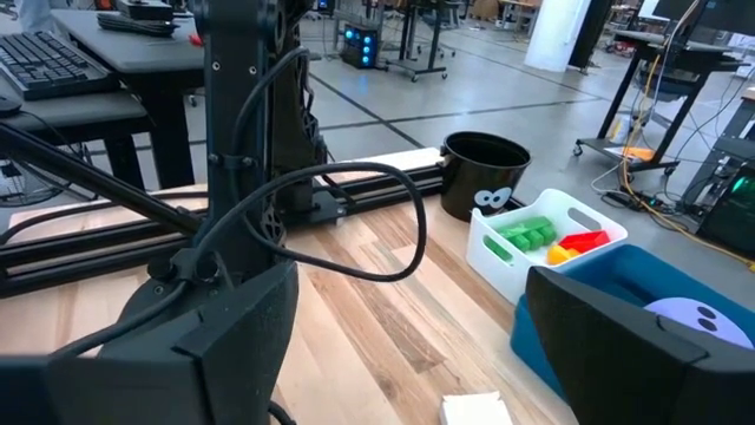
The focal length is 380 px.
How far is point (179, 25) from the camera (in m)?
1.035
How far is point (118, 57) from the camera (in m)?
0.733
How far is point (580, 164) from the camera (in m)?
3.248
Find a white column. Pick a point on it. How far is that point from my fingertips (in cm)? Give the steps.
Where the fingertips would meet: pixel (414, 279), depth ≈ 10.9 cm
White column: pixel (544, 58), depth ≈ 570.9 cm
Forward = object depth − fingertip depth = 570.9 − 10.9 = 560.0 cm
Right of the fingertips ≈ 249.1 cm
Down from the fingertips ≈ -234.5 cm
Distance = √(forward² + right² + down²) = √(560.0² + 249.1² + (-234.5)²) = 656.2 cm
